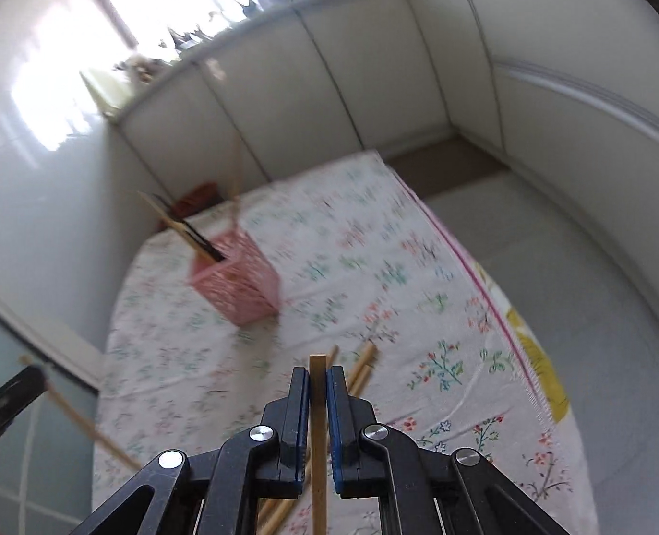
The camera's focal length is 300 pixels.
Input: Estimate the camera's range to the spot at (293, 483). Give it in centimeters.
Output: 5.6cm.
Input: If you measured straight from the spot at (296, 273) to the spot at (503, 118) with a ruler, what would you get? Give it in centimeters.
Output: 79.9cm.
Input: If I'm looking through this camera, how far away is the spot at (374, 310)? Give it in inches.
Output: 11.9in.
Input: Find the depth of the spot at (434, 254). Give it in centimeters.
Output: 31.8cm.
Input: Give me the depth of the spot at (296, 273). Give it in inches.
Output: 15.6in.
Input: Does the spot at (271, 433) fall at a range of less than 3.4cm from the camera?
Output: No.
